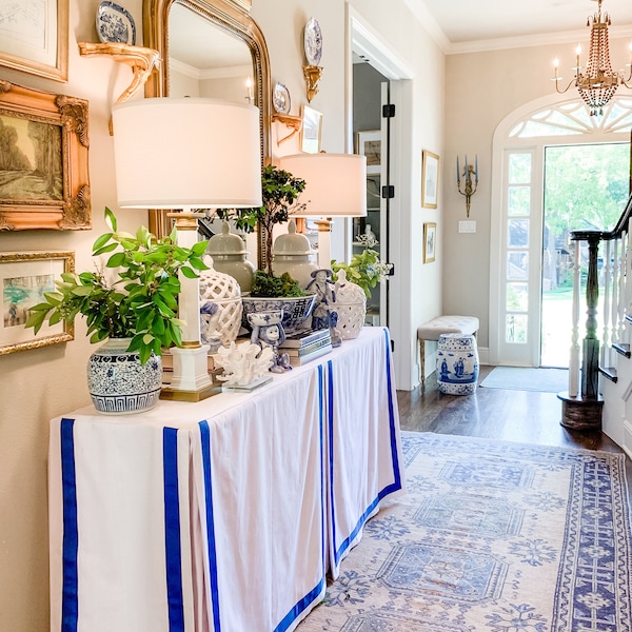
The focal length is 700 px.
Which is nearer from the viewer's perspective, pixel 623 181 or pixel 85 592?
pixel 85 592

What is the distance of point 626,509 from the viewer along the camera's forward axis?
121 inches

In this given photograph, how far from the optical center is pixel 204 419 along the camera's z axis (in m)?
1.62

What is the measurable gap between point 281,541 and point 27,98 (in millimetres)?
1353

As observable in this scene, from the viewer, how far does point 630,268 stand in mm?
3957

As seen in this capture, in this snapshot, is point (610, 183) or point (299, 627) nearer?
point (299, 627)

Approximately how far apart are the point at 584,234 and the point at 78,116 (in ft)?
11.3

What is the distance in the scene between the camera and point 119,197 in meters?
1.69

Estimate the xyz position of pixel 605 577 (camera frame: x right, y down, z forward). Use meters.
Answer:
(1.02, 0.93, 2.48)

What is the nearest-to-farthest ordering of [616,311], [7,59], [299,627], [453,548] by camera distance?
[7,59] → [299,627] → [453,548] → [616,311]

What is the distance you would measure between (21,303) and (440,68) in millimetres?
5461

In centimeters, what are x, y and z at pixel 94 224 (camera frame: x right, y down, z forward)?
(-59, -24, 186)

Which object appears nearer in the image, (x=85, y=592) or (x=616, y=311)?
(x=85, y=592)

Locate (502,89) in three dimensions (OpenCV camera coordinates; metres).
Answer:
(1.67, -2.02, 6.25)

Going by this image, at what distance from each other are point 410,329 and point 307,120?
258cm

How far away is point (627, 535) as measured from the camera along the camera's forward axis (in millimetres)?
2818

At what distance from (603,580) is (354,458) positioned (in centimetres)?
97

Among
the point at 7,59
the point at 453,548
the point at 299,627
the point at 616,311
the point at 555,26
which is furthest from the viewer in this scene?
the point at 555,26

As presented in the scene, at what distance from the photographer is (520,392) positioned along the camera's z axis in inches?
213

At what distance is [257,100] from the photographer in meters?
2.79

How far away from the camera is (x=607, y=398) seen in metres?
4.25

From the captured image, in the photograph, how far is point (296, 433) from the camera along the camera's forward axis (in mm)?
2094

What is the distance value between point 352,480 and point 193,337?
3.72 ft
